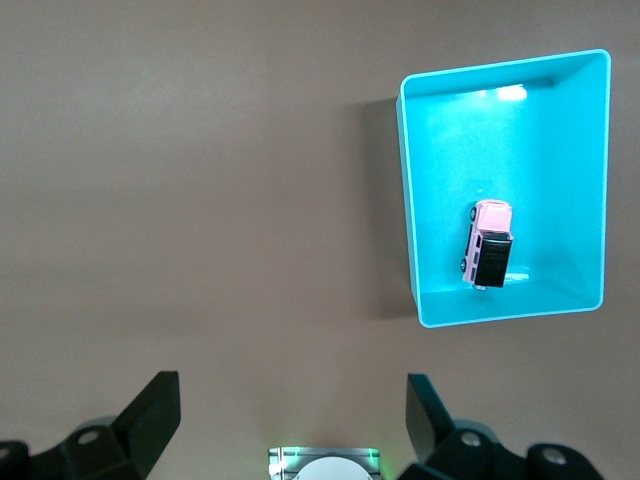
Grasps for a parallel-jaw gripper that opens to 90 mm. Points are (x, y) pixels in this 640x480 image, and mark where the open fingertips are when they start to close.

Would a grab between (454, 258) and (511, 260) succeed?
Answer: Yes

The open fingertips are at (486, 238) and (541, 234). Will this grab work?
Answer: No

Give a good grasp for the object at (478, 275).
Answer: [[459, 235], [513, 251]]

